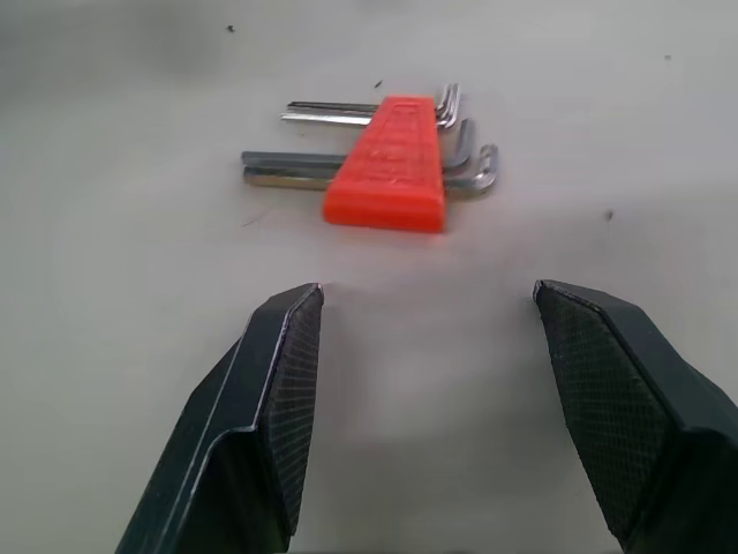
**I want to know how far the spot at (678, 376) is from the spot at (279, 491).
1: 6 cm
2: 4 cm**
1

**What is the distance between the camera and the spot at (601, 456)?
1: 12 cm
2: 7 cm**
2

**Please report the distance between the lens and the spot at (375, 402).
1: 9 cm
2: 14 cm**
1

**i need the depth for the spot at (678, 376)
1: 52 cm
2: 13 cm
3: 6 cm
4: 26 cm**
3

